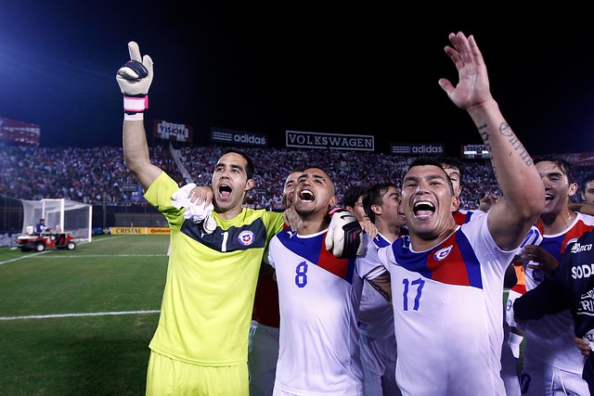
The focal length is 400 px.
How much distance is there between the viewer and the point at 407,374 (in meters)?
2.33

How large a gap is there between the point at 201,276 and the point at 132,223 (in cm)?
3318

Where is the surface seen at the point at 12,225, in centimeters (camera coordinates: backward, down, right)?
(-2277, 157, -1606)

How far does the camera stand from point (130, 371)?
501cm

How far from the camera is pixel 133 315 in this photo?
7512mm

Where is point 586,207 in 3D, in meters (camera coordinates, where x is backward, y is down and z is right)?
(-4.36, 0.10, 3.13)

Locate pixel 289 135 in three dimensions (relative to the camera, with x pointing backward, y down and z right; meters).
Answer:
(-46.50, -7.17, -0.91)

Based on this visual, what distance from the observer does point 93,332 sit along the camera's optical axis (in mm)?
6504

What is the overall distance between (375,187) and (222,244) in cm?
188

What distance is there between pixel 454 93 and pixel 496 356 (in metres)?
1.41

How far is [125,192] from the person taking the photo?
37062mm

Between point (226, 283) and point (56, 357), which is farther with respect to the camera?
point (56, 357)

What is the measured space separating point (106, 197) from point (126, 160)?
3618 cm

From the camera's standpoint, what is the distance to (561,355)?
3.16 m

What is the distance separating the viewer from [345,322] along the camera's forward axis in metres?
2.70

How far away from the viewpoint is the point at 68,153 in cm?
4212

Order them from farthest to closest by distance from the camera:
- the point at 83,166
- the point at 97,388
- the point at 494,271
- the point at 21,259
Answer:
the point at 83,166
the point at 21,259
the point at 97,388
the point at 494,271

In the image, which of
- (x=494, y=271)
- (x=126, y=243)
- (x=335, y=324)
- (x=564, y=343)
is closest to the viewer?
(x=494, y=271)

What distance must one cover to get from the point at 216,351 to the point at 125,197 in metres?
36.8

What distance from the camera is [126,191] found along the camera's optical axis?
3722 cm

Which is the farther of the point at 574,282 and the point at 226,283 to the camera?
the point at 226,283

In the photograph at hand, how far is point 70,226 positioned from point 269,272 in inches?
1052

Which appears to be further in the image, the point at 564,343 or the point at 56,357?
the point at 56,357
